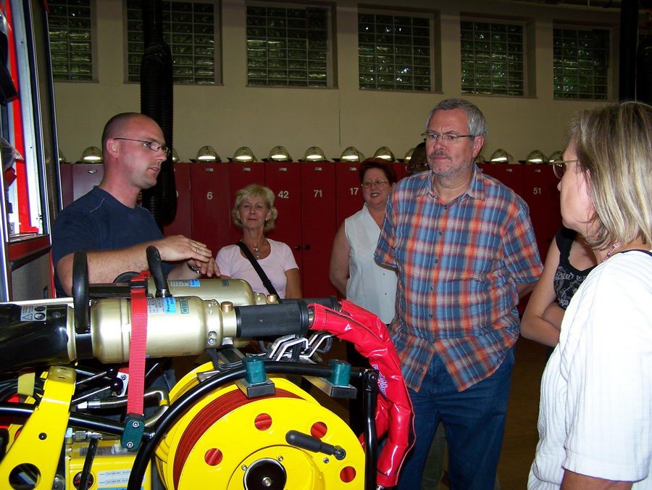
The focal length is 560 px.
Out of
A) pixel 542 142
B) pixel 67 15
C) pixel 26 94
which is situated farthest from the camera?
pixel 542 142

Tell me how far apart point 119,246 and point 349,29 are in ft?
27.6

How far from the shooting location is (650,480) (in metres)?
1.02

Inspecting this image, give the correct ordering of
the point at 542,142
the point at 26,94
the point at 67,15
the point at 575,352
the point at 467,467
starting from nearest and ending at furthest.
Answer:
1. the point at 575,352
2. the point at 467,467
3. the point at 26,94
4. the point at 67,15
5. the point at 542,142

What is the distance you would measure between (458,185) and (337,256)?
128cm

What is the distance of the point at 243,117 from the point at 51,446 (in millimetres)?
8461

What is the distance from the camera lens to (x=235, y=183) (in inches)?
300

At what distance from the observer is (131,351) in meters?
0.98

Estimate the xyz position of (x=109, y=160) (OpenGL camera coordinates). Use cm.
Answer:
(-86, 34, -223)

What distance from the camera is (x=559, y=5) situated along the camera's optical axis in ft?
34.2

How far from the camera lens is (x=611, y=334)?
91 centimetres

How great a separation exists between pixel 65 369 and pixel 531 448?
132 inches

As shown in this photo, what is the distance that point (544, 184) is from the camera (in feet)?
29.0

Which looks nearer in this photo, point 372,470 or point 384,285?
point 372,470

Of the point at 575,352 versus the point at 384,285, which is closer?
the point at 575,352

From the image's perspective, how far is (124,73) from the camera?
342 inches

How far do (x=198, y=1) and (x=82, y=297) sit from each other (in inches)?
363

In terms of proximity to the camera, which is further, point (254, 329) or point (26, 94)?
point (26, 94)

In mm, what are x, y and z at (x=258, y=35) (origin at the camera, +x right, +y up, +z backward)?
(-1120, 3507, -9391)

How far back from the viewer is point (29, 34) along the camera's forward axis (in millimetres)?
2635

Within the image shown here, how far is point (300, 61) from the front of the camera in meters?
9.66

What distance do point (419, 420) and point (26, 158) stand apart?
2194mm

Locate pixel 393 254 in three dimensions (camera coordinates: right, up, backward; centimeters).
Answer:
(31, -4, -256)
